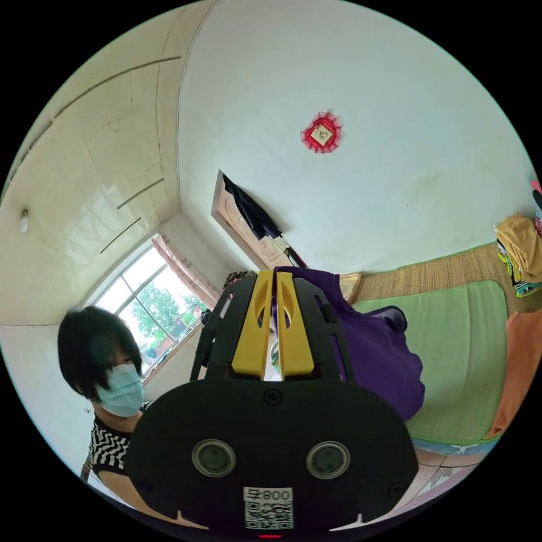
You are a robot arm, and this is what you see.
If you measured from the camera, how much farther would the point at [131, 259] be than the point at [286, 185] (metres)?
1.79 m
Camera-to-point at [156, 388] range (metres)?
2.55 m
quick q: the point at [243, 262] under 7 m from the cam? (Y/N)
Y
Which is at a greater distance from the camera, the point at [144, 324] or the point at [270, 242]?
The point at [144, 324]
